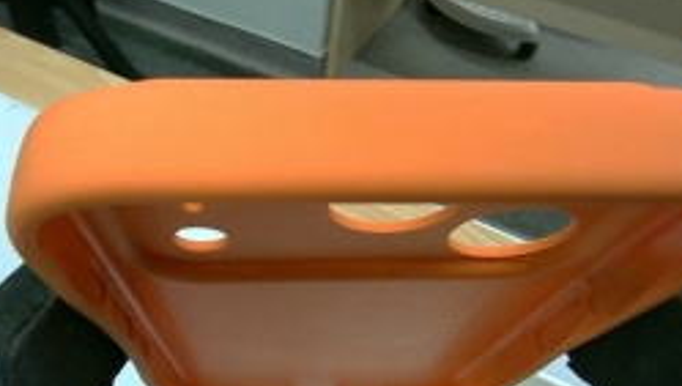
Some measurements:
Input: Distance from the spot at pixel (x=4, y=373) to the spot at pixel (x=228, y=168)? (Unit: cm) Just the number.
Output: 3.7
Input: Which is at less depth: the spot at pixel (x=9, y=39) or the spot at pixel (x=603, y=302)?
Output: spot at pixel (x=603, y=302)
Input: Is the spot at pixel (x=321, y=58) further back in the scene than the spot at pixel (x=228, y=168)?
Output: Yes
